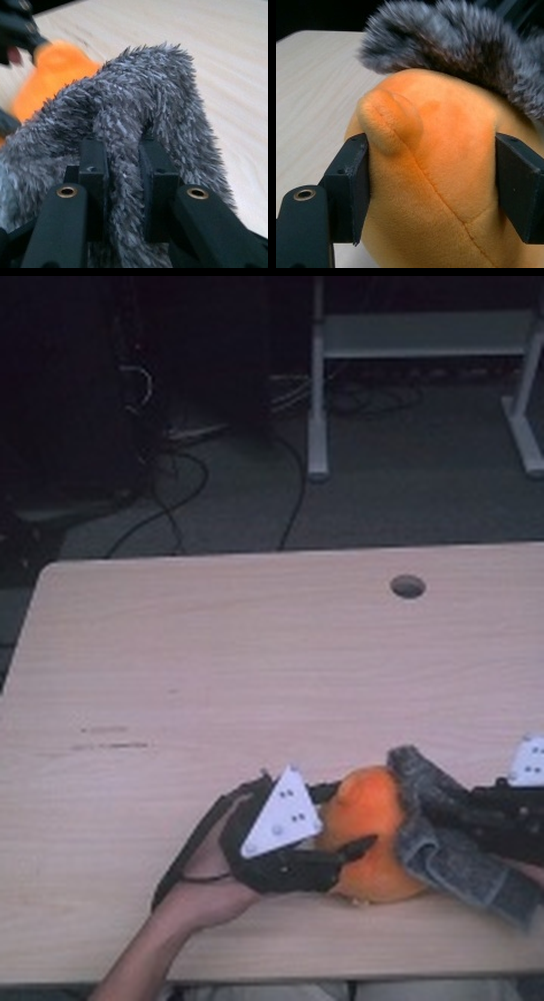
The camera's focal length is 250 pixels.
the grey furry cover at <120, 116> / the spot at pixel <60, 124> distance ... 2.4 centimetres
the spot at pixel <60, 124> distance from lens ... 9.5 centimetres
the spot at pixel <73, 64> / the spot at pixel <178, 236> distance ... 11.0 centimetres
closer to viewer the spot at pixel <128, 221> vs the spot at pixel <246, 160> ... the spot at pixel <128, 221>
